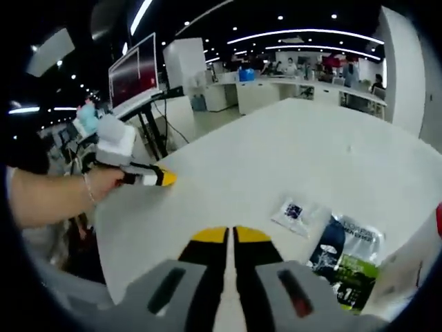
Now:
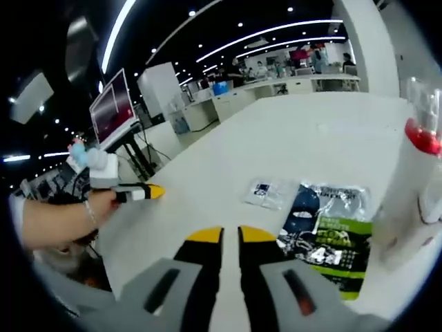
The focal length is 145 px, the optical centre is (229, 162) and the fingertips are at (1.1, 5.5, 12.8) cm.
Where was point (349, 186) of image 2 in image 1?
[370, 227]
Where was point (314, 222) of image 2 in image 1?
[337, 258]
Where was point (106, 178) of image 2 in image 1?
[117, 153]
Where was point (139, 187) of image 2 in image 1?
[151, 171]
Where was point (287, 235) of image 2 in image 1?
[312, 267]
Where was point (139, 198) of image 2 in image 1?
[150, 183]
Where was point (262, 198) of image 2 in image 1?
[292, 221]
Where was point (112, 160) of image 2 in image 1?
[129, 136]
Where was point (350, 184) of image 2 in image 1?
[372, 225]
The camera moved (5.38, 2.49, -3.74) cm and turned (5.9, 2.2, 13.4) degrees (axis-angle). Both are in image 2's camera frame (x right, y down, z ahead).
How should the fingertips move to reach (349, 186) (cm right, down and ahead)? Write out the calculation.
In image 1: (370, 227)
Lens distortion: too large to triangulate
Estimated depth ≈ 16.0 cm
Right of the camera ≈ 18.2 cm
Down from the camera ≈ 3.6 cm
From the fingertips = (right, down, depth) − fingertips = (18.2, 3.6, 16.0) − (1.1, 5.5, 12.8) = (17.1, -1.9, 3.2) cm
Between the fingers? no
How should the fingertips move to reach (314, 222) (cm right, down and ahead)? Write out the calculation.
In image 1: (337, 258)
Lens distortion: too large to triangulate
Estimated depth ≈ 14.4 cm
Right of the camera ≈ 10.5 cm
Down from the camera ≈ 7.3 cm
From the fingertips = (right, down, depth) − fingertips = (10.5, 7.3, 14.4) − (1.1, 5.5, 12.8) = (9.4, 1.8, 1.6) cm
Between the fingers? no
